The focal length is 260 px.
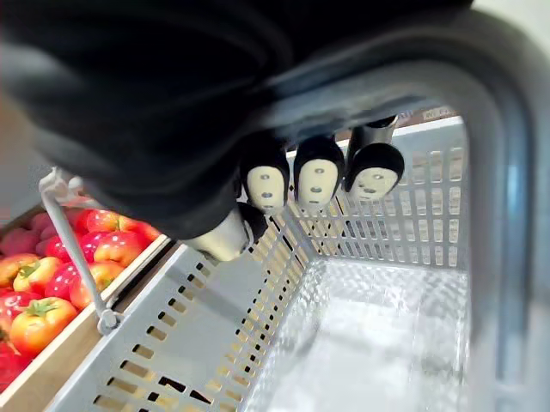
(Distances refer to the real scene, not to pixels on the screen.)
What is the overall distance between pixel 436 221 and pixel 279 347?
8.84 inches

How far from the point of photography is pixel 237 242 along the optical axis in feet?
0.336

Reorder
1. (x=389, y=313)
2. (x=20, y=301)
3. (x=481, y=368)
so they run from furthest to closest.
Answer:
(x=20, y=301), (x=389, y=313), (x=481, y=368)

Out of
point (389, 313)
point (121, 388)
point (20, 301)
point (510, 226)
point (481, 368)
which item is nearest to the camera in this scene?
point (510, 226)

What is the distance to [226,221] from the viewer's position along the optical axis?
0.090m

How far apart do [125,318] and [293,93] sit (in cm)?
19.7

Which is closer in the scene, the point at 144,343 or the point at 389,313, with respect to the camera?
the point at 144,343

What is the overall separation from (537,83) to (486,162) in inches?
0.58

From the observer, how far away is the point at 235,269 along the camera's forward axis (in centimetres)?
27.0

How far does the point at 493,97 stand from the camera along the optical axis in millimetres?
45

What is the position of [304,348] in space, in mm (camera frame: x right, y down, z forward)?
(43, 155, 304)

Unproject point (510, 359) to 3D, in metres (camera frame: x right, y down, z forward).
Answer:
(0.061, 0.036, 0.064)

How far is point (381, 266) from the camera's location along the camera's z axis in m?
0.330

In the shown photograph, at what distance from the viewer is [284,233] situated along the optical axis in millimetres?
334

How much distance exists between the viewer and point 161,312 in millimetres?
210

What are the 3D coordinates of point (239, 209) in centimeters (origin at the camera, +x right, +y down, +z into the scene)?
(-1.2, -0.3, 10.5)

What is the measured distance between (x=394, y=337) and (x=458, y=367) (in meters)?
0.059

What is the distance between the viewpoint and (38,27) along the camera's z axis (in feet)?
0.127

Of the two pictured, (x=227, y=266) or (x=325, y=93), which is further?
(x=227, y=266)

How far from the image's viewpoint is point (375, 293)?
1.019 ft

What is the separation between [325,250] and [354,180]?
27.8cm

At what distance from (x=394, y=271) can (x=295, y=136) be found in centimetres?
29.4

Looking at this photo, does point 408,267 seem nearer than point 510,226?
No
